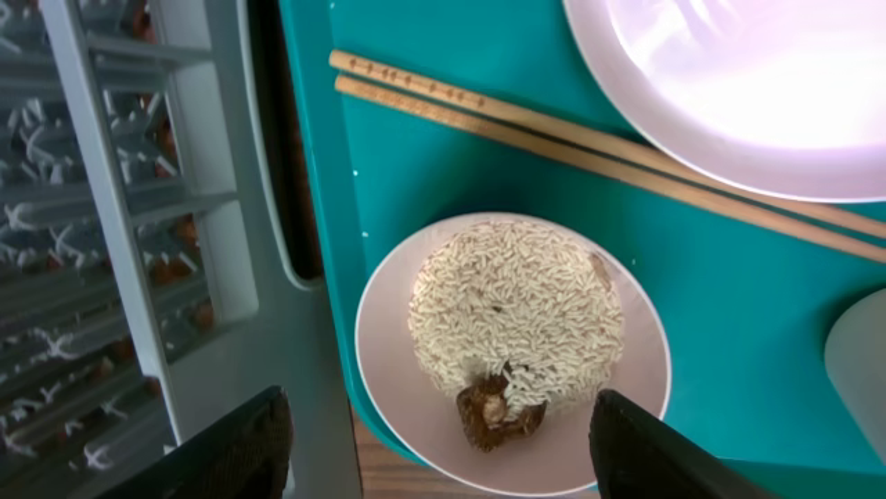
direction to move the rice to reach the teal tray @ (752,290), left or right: right
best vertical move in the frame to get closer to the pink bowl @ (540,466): down
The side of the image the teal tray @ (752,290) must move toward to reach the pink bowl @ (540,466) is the left.
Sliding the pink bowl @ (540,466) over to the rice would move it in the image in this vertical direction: up.
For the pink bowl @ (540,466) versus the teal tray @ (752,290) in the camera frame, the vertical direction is down.
